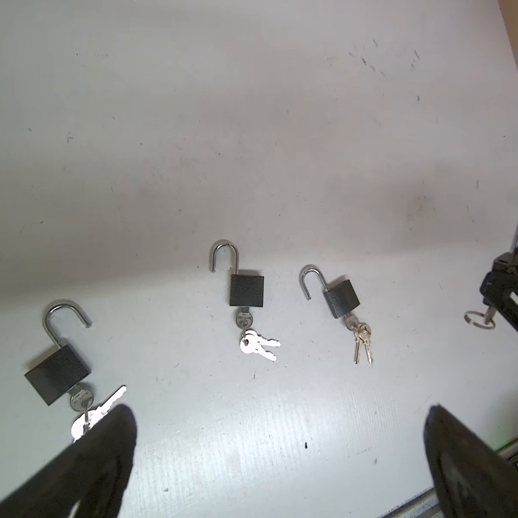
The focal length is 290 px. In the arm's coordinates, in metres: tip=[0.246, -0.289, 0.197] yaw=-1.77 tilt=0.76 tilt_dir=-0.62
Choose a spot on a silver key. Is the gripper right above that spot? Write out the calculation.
Silver key: at (251, 344)
Where the gripper would land: (205, 361)
Error right in the picture ≈ 0.042 m
Error up in the picture ≈ 0.014 m
Picture right, in the arm's axes = (cos(yaw), sin(yaw)) = (cos(-1.77), sin(-1.77)) = (-0.198, -0.980)
Picture up, in the arm's axes = (-sin(yaw), cos(yaw)) = (0.980, -0.198)
Move = error right * picture right + error up * picture up = 0.042 * (-0.198, -0.980) + 0.014 * (0.980, -0.198) = (0.005, -0.044) m
New position = tip + move = (0.246, -0.289) + (0.005, -0.044) = (0.251, -0.333) m
Distance to move = sqrt(0.005^2 + (-0.044)^2) = 0.044 m
Lined up (within 0.02 m)? 0.044 >= 0.02, so no
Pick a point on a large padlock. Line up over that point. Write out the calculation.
Large padlock: at (61, 371)
Where the gripper would land: (205, 361)
Error right in the picture ≈ -0.107 m
Error up in the picture ≈ -0.001 m
Picture right, in the arm's axes = (cos(yaw), sin(yaw)) = (cos(-1.77), sin(-1.77)) = (-0.198, -0.980)
Picture up, in the arm's axes = (-sin(yaw), cos(yaw)) = (0.980, -0.198)
Move = error right * picture right + error up * picture up = -0.107 * (-0.198, -0.980) + (-0.001) * (0.980, -0.198) = (0.020, 0.105) m
New position = tip + move = (0.246, -0.289) + (0.020, 0.105) = (0.266, -0.184) m
Distance to move = sqrt(0.020^2 + 0.105^2) = 0.107 m
Already lined up (within 0.02 m)? 0.107 >= 0.02, so no
